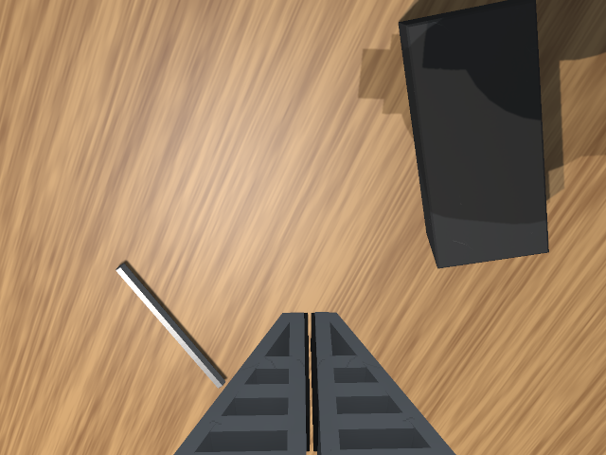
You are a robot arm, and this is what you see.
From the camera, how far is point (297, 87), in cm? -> approx. 24.8 cm
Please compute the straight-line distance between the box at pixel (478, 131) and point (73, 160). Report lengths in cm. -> approx. 18.5 cm
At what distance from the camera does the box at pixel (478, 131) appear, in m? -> approx. 0.209 m
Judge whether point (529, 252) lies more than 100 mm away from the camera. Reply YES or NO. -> YES
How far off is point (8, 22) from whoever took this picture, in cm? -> approx. 24.9 cm
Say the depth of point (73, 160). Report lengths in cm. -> approx. 27.0 cm
